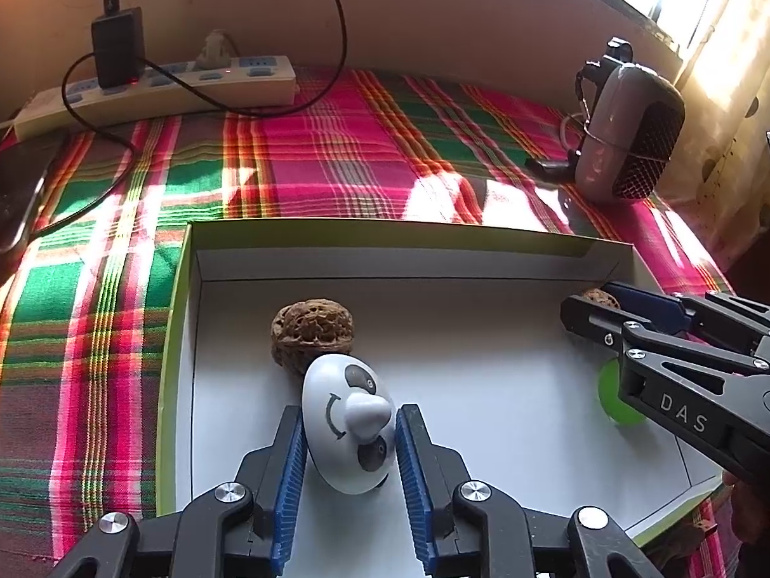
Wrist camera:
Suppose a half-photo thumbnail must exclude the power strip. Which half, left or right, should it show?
right
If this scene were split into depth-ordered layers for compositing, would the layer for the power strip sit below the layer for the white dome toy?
yes
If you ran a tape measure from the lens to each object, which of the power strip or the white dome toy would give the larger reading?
the power strip
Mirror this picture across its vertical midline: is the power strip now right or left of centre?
right
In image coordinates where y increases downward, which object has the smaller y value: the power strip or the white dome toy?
the power strip
